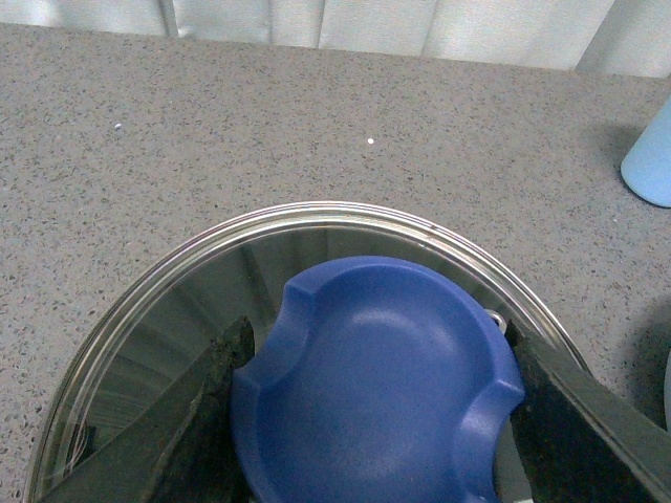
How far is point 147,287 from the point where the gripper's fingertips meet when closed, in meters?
0.081

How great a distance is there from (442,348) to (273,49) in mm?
359

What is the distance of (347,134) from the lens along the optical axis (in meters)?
0.323

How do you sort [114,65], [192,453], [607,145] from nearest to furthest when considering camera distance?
1. [192,453]
2. [114,65]
3. [607,145]

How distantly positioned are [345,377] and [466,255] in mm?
89

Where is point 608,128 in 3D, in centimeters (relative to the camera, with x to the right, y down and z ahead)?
(24.7, -11.8, 37.4)

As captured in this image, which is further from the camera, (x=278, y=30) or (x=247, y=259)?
(x=278, y=30)

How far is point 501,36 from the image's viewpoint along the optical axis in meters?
0.386

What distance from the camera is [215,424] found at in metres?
0.073

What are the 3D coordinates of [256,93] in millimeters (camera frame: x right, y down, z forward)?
(-63, -133, 336)

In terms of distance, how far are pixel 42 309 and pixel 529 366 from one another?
0.771ft

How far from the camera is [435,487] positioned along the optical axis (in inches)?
2.98

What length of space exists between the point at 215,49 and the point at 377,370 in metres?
0.361

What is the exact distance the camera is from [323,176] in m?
0.295

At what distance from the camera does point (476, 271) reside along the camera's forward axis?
153mm

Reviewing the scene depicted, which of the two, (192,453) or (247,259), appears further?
(247,259)

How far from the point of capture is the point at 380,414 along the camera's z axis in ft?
0.274

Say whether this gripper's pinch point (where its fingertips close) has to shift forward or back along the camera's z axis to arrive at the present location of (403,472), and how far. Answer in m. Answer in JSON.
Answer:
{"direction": "back", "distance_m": 0.024}

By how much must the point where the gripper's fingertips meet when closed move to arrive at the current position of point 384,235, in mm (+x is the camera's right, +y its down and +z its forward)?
(8, -27, 56)

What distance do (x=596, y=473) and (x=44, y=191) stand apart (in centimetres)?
30.5

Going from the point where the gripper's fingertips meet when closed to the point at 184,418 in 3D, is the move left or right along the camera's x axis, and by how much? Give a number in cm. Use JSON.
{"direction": "left", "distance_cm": 3.5}

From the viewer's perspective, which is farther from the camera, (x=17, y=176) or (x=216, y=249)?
(x=17, y=176)

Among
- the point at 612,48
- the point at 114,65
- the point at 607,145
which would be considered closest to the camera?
the point at 114,65

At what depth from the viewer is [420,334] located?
91 mm

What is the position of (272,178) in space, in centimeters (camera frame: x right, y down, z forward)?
(-4.3, -5.5, 28.8)

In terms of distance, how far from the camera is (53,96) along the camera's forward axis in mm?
307

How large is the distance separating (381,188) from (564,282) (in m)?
0.137
